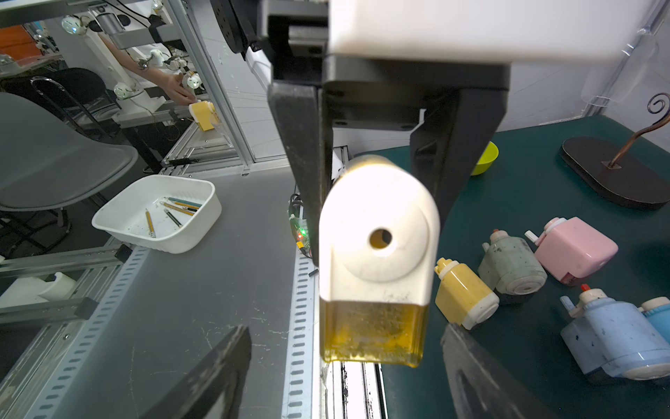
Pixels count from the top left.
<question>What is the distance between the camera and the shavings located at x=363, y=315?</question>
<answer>0.097 m</answer>
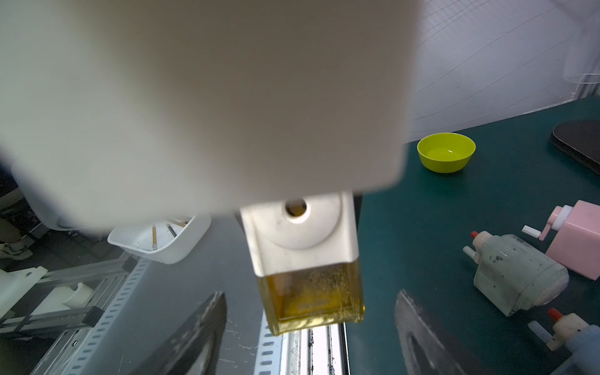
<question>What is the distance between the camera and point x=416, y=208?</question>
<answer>0.444 m</answer>
